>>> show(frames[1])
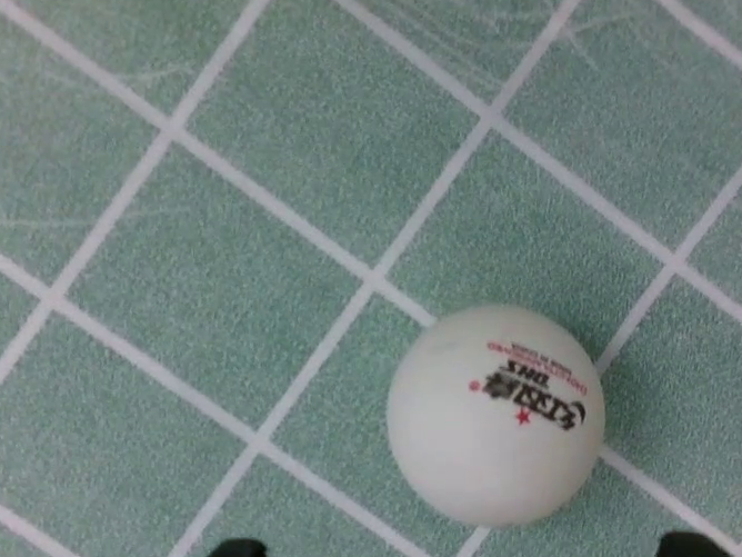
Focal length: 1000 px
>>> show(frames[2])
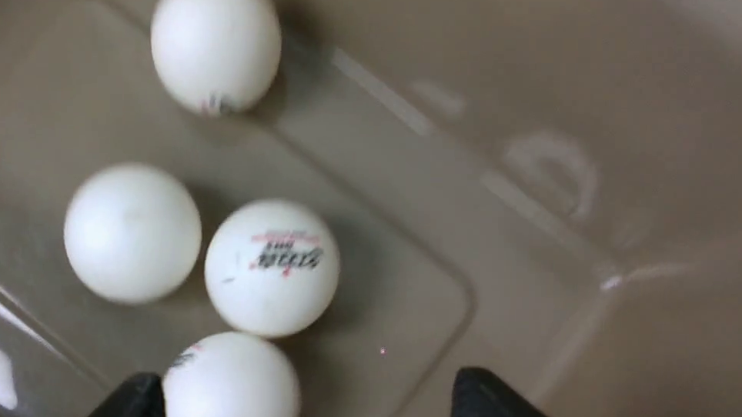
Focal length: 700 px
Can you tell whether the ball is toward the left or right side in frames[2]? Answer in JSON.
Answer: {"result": "left"}
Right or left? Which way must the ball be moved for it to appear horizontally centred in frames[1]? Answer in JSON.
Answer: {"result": "left"}
